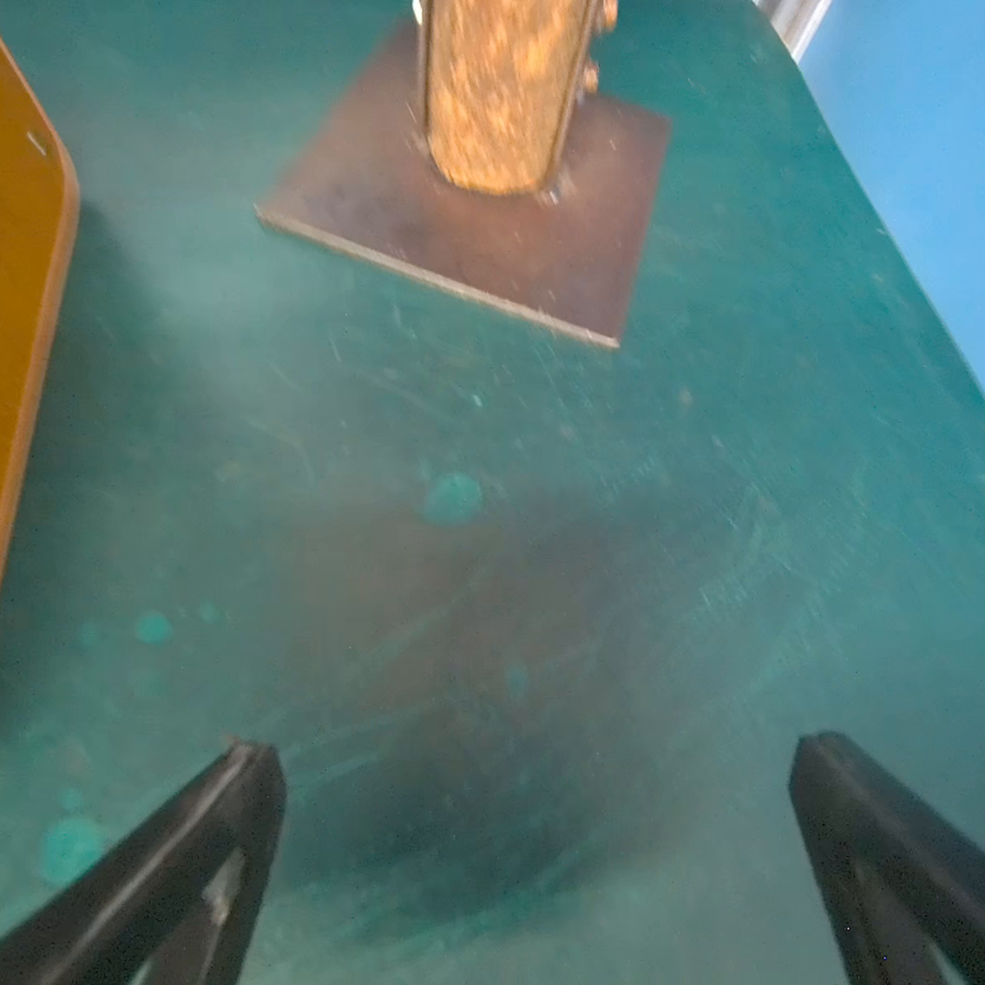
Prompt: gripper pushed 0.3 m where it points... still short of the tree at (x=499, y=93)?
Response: No

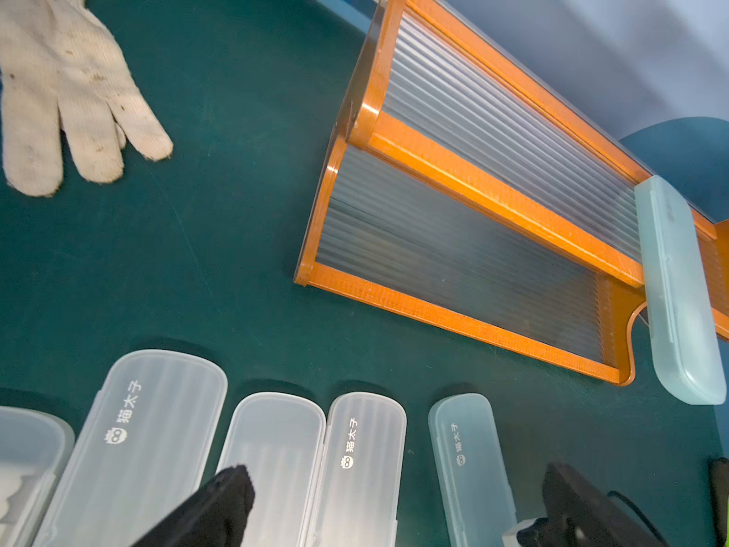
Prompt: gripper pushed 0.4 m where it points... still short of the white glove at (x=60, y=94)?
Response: No

